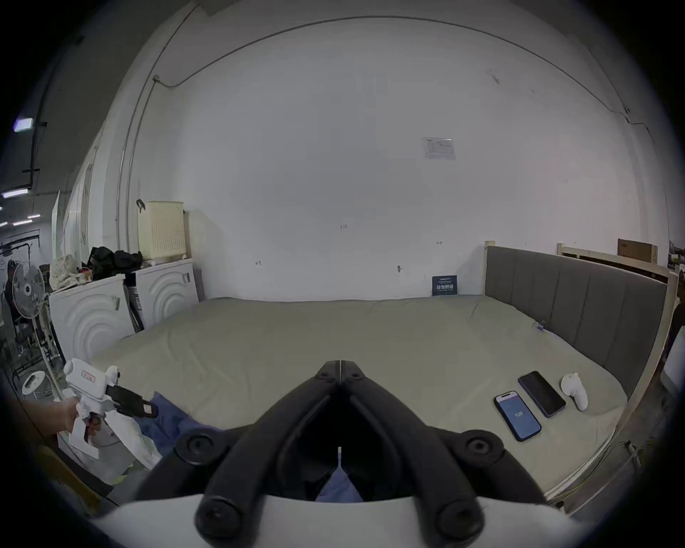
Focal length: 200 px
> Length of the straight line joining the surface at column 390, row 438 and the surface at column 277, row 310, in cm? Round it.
116
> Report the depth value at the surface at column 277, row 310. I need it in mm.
1129
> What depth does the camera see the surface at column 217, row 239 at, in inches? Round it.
55
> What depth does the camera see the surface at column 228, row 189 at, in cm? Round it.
131
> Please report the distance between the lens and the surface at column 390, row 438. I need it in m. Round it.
0.05
